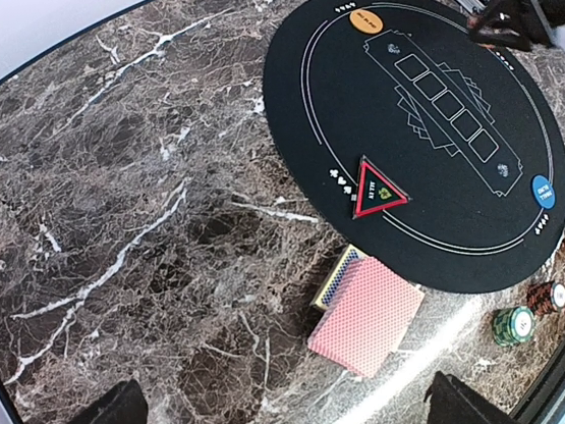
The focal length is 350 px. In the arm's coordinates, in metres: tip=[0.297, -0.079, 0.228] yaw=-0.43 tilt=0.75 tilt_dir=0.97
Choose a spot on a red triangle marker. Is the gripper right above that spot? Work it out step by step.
Red triangle marker: at (380, 195)
Where the gripper would land: (250, 355)
Error right in the image ≈ 0.133 m
Error up in the image ≈ 0.153 m
Image right, in the arm's axes = (cos(yaw), sin(yaw)) = (cos(-0.43), sin(-0.43)) = (0.909, -0.417)
Image up, in the arm's axes = (-sin(yaw), cos(yaw)) = (0.417, 0.909)
Move = error right · image right + error up · image up = 0.133 · (0.909, -0.417) + 0.153 · (0.417, 0.909) = (0.185, 0.084) m
Target = tip + move = (0.297, -0.079) + (0.185, 0.084) = (0.482, 0.005) m
Distance to move = √(0.185² + 0.084²) = 0.203 m
Lined up (within 0.02 m)? 0.203 ≥ 0.02, so no
